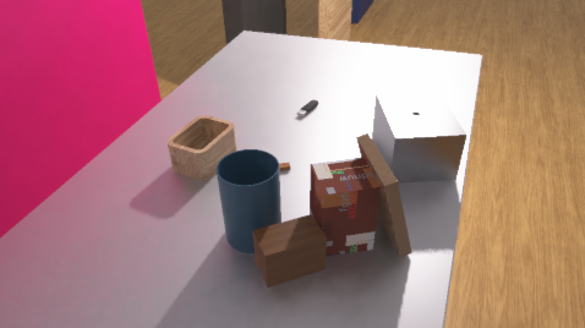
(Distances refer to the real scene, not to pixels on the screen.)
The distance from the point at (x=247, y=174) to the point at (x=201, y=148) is 0.169 metres.
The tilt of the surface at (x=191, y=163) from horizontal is 90 degrees.
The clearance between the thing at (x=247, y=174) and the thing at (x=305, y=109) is 0.235 metres.
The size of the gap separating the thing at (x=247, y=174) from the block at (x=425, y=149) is 0.158 metres.
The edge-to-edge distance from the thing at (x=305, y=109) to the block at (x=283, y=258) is 0.281 metres.
